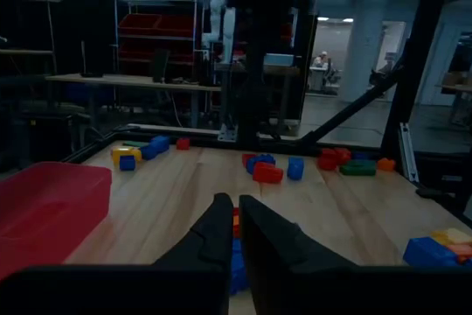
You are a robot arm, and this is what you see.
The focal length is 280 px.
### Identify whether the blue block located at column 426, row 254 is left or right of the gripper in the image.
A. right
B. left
A

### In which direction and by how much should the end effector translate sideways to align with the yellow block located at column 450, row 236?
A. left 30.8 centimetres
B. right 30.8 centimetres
B

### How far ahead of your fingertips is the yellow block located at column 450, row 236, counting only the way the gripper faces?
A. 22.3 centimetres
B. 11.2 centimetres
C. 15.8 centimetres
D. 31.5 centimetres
A

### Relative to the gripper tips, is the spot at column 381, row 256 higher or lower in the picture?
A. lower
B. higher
A

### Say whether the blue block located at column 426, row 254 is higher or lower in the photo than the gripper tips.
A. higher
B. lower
B

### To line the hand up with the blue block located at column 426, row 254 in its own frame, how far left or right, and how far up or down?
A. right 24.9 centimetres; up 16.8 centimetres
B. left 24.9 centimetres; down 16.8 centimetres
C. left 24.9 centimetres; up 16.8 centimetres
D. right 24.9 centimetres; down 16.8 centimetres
D

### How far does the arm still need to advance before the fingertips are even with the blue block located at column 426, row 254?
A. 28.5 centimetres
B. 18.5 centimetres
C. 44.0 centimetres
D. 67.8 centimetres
B

